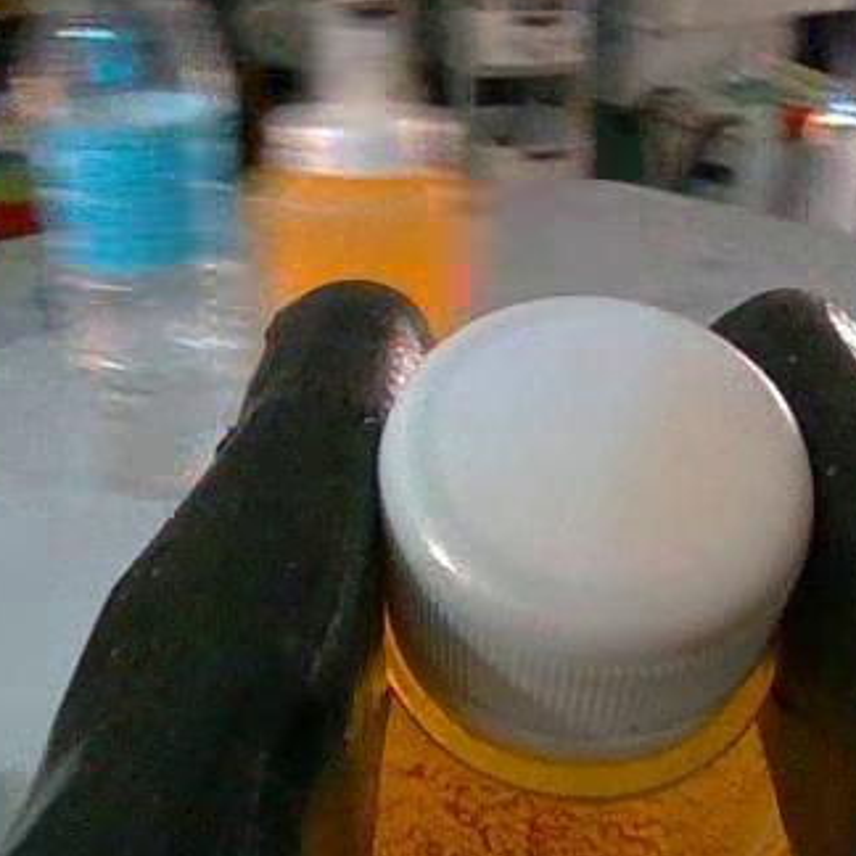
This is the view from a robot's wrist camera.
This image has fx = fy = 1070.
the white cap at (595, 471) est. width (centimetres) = 2.5
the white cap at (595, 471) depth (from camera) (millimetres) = 65
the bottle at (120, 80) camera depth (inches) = 13.8
